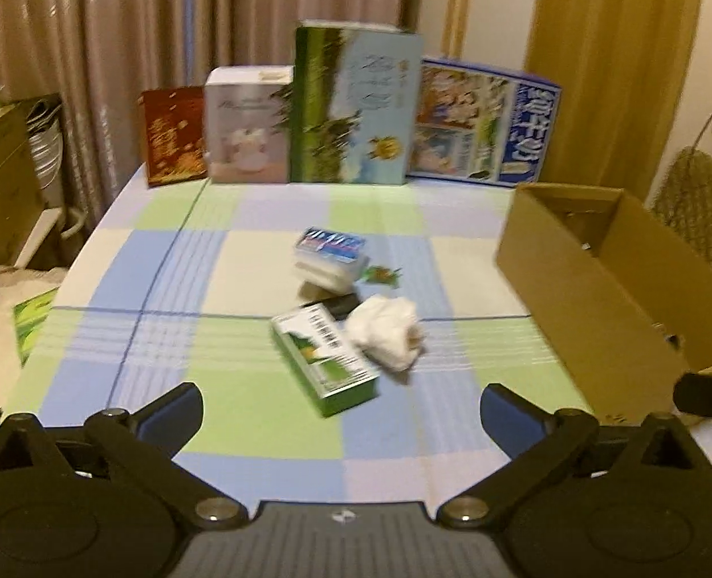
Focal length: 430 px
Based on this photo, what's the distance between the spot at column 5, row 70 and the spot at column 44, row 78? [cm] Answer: ~23.8cm
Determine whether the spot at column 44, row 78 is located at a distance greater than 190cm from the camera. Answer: no
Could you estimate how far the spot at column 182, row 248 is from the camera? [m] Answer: ~0.534m
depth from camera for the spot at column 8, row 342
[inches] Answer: ~26.2in
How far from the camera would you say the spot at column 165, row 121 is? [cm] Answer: ~59.2cm
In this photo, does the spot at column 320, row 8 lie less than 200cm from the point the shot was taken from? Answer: yes
